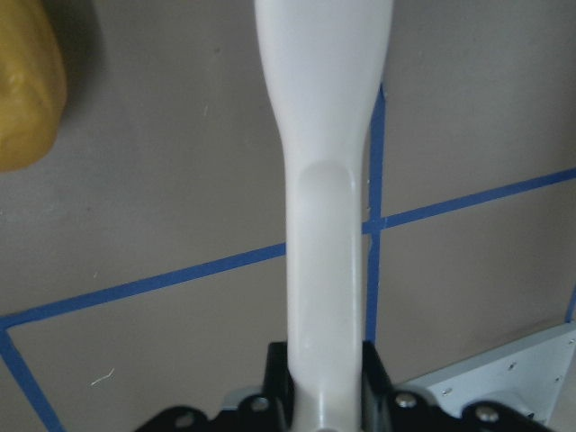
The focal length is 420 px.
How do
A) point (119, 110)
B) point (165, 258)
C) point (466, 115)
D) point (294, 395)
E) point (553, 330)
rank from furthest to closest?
point (553, 330), point (466, 115), point (165, 258), point (119, 110), point (294, 395)

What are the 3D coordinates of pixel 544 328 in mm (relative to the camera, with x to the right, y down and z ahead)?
(270, 117, 439)

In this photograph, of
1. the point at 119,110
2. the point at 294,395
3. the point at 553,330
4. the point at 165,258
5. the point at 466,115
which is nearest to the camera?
the point at 294,395

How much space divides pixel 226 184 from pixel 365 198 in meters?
0.10

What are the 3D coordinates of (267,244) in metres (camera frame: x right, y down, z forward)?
(-0.014, 0.018, 0.275)

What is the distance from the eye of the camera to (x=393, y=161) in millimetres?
277

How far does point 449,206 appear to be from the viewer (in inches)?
12.30

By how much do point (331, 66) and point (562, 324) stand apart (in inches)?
18.46

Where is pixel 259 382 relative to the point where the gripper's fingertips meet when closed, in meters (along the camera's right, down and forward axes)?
(-0.036, 0.074, 0.174)

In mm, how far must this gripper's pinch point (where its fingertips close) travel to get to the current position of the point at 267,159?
129

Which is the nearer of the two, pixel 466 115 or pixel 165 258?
pixel 165 258

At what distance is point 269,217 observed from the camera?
265mm

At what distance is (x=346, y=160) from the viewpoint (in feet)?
0.39

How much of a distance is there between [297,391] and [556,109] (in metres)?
0.29

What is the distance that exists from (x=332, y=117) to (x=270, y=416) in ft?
0.26

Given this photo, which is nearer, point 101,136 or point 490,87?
point 101,136

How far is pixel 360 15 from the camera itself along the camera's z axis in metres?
0.10

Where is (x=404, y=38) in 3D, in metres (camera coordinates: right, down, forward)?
(0.066, -0.103, 0.239)

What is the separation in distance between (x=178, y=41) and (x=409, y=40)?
0.13 metres

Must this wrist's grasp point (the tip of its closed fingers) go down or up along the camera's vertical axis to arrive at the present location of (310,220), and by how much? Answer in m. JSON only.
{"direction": "up", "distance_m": 0.057}

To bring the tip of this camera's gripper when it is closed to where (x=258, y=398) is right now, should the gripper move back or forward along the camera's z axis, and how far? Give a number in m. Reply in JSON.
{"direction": "back", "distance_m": 0.046}

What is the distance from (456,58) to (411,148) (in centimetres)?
6.0

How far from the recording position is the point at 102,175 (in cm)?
22.0

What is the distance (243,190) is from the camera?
0.25m

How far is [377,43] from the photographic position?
10.8cm

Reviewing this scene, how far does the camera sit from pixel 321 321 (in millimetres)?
124

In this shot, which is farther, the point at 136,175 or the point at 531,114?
the point at 531,114
